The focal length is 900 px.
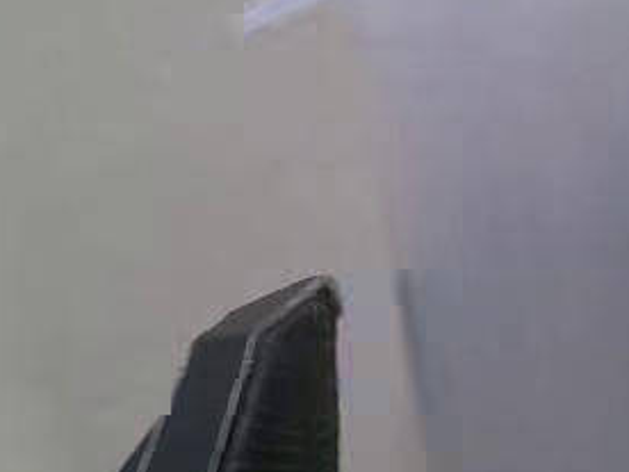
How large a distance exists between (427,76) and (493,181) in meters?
0.012

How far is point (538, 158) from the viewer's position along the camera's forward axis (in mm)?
79

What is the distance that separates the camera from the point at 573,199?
78mm

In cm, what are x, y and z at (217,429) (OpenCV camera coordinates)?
(-0.7, 1.5, 7.3)

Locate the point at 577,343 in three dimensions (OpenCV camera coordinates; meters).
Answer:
(0.025, 0.010, 0.082)

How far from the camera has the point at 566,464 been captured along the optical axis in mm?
86

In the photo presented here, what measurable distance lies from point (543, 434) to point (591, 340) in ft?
0.036

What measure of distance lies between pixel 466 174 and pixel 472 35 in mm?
13

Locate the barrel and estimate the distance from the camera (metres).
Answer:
[566, 258], 0.080 metres

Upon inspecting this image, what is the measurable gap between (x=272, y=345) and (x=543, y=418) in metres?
0.027

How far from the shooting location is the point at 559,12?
0.250ft

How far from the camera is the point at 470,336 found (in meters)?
0.086

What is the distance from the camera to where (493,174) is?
0.081 meters

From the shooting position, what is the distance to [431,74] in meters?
0.084

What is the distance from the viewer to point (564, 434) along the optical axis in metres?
0.085
